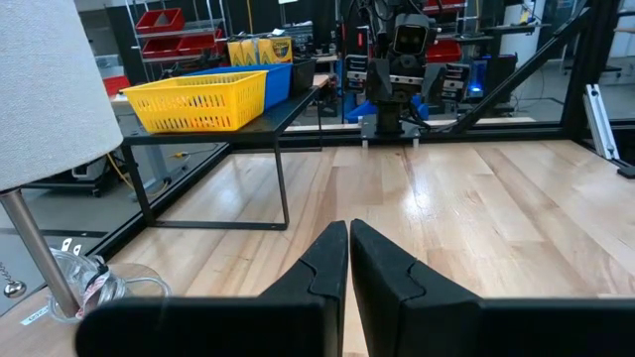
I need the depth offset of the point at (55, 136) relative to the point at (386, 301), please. 130 mm
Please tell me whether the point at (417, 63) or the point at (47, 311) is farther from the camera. The point at (417, 63)
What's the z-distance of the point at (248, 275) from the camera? 354 mm
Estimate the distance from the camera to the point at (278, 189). 546 mm
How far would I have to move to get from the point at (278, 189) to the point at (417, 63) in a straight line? 297 mm
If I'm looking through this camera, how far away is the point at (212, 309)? 35 mm
